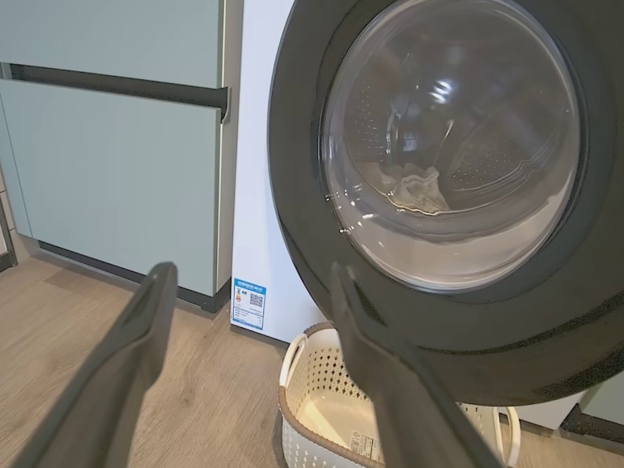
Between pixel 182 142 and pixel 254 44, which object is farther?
pixel 182 142

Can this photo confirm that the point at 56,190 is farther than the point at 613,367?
Yes

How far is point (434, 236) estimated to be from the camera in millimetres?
558

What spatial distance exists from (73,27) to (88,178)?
0.287 m

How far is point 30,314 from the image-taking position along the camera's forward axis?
0.827 meters

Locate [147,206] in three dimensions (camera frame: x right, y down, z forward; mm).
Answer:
(-318, -51, 732)

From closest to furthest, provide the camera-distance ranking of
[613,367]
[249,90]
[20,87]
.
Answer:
[613,367], [249,90], [20,87]

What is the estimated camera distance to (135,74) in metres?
0.599

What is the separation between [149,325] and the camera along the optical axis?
0.073 meters

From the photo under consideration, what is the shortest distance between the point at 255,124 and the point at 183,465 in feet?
1.737

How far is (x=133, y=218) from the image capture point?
759 millimetres

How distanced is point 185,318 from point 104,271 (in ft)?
0.971

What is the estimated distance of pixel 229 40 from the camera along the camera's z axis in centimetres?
54.5

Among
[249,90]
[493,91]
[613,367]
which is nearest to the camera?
[613,367]

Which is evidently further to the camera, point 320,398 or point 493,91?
point 320,398

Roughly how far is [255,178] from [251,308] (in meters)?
0.280

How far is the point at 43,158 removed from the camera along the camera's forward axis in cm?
76.2

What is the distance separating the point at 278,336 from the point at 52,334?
19.27 inches

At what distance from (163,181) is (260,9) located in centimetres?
34.4

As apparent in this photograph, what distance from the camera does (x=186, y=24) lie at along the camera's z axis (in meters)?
0.541

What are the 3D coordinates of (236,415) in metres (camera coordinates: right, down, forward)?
(-0.128, 0.309, 0.669)

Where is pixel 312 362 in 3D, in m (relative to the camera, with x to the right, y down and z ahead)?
(0.000, 0.216, 0.678)

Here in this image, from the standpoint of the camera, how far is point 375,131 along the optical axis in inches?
21.79
